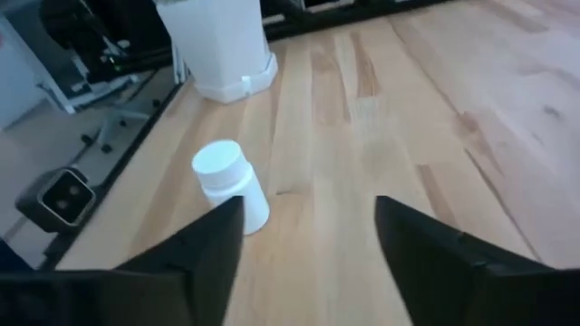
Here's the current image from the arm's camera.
1. Please compute the straight-line distance between the surface at (371, 226) and the surface at (450, 91). [centimetres] Answer in JSON.
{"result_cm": 19.7}
2. What's the range from the camera to the surface at (256, 299)? [centimetres] Answer in JSON.
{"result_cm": 19.5}
3. Tell me how much more distant the surface at (450, 91) is than the surface at (371, 226). [centimetres] Answer in JSON.
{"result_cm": 10.2}
4. Kindly provide the distance between the surface at (431, 71) and the surface at (256, 299). [centimetres] Answer in JSON.
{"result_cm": 32.4}
5. So is the surface at (466, 91) further from the camera than 20 cm, would you say? Answer in JSON.
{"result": true}
6. Looking at this photo, what's the depth of the surface at (400, 34)? [centimetres] Answer in JSON.
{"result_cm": 46.9}
7. What's the range from the camera to the surface at (431, 71)? [centimetres] Answer in JSON.
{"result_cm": 35.8}
8. Need depth of the surface at (565, 149) from the camera. [centimetres] Answer in JSON.
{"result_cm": 22.5}
